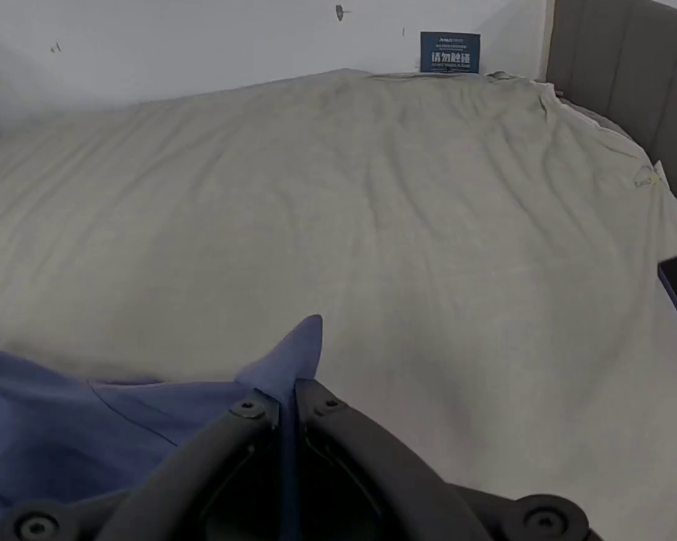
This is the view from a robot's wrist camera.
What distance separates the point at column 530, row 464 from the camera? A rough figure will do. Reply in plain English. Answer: The point at column 530, row 464 sits 23 centimetres from the camera.
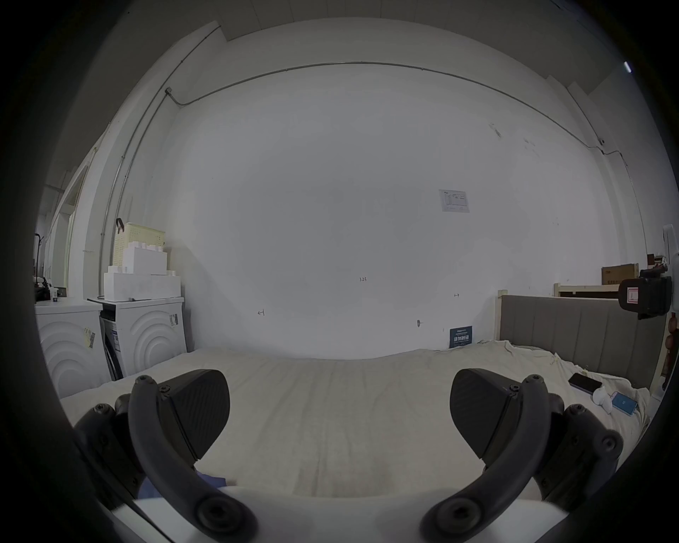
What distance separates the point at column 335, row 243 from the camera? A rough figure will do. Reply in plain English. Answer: The point at column 335, row 243 sits 121 centimetres from the camera.
